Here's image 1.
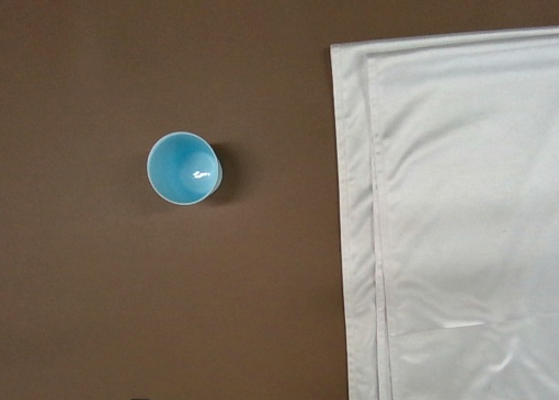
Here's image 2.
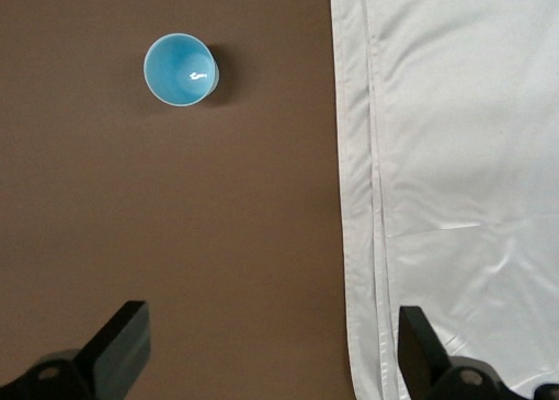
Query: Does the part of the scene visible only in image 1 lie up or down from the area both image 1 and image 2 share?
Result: up
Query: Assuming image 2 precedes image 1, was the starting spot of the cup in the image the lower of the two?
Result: no
